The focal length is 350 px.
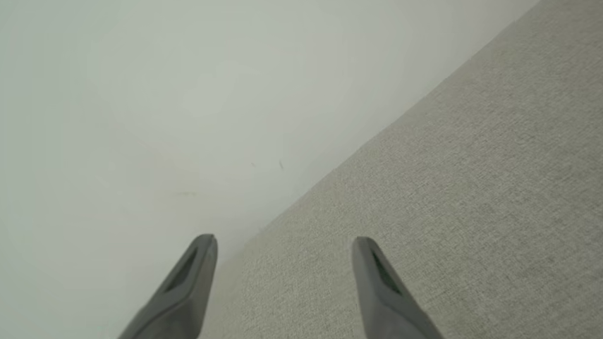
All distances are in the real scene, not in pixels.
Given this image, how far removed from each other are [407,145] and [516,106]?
0.091 meters

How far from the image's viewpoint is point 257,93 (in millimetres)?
533

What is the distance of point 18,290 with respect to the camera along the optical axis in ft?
2.178

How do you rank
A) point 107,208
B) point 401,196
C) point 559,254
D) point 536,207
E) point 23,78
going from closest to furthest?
point 559,254 < point 536,207 < point 401,196 < point 23,78 < point 107,208

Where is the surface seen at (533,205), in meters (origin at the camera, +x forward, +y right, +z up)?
(0.192, 0.125, -0.020)

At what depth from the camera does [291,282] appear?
0.285 metres

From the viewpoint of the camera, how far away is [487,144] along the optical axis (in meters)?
0.251

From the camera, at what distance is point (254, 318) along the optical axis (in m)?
0.284

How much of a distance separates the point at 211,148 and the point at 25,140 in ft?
0.971

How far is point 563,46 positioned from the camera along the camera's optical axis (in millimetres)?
280

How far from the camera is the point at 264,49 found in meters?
0.508

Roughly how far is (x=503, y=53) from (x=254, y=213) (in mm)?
438

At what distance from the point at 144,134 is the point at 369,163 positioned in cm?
37.2

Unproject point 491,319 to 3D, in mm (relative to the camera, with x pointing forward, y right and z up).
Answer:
(163, 90, -71)

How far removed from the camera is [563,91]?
0.792ft

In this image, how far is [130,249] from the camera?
0.637 metres

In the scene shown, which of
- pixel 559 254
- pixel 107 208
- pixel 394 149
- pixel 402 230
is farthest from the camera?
pixel 107 208

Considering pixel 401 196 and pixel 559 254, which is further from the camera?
pixel 401 196

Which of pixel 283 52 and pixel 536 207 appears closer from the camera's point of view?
pixel 536 207

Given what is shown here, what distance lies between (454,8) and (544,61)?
26.7cm

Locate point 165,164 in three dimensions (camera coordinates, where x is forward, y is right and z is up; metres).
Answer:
(0.569, -0.227, 0.008)

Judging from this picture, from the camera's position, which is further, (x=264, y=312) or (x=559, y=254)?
(x=264, y=312)

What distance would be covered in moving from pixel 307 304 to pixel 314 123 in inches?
13.94
